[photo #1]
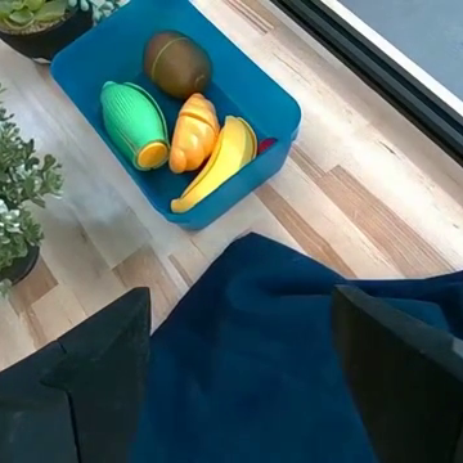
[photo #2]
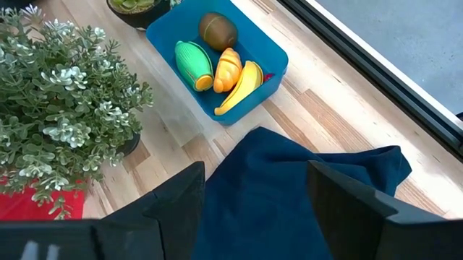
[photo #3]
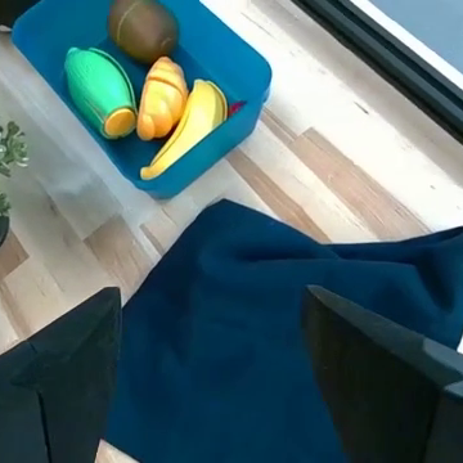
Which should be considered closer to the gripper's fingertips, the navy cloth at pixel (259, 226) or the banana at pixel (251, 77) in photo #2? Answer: The navy cloth.
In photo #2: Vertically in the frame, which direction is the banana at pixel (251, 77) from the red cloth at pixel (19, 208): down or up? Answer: Up.
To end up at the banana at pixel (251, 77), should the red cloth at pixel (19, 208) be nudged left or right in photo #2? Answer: Right.
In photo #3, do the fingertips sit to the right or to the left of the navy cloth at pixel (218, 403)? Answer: Left.
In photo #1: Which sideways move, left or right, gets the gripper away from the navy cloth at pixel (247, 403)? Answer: Left.
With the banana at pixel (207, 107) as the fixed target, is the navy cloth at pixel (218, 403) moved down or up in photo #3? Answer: Up.
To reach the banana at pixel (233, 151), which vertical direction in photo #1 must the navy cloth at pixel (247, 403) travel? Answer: Up.
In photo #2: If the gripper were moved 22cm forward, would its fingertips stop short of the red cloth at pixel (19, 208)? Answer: No.
